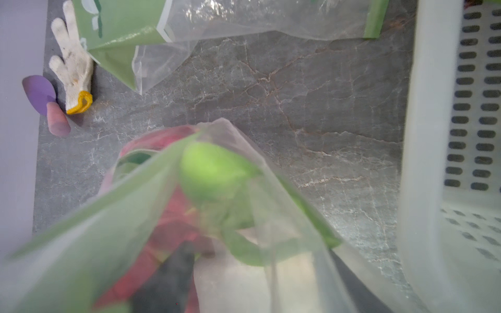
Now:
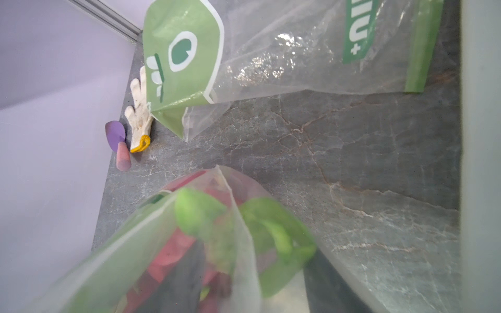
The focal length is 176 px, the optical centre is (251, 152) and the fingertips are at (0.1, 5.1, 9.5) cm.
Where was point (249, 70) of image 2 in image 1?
[210, 4]
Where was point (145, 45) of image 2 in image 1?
out of view
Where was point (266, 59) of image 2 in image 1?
out of view
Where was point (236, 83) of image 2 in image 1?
[196, 18]
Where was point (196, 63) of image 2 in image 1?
out of view
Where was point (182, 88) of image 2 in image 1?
[127, 19]
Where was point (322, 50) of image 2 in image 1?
out of view
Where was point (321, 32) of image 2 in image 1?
out of view
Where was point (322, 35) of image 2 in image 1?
out of view
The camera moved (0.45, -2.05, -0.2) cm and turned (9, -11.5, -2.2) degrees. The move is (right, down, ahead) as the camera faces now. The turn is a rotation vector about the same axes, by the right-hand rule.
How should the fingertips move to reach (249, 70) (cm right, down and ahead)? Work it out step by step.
In image 1: (210, 4)
Lens distortion: small, but non-square pixels can throw off triangulation
Depth ≈ 15.5 cm
Right of the camera ≈ -0.2 cm
Down from the camera ≈ -6.8 cm
From the fingertips = (right, down, depth) - fingertips = (-0.2, -6.8, 15.5) - (0.1, 5.1, 9.5) = (-0.3, -11.9, 6.0) cm
Between the fingers? no
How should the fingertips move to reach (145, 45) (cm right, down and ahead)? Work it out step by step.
In image 1: out of view, so can't triangulate
Depth ≈ 21.6 cm
Right of the camera ≈ -13.1 cm
Down from the camera ≈ -12.2 cm
From the fingertips = (right, down, depth) - fingertips = (-13.1, -12.2, 21.6) - (0.1, 5.1, 9.5) = (-13.2, -17.3, 12.1) cm
Between the fingers? no
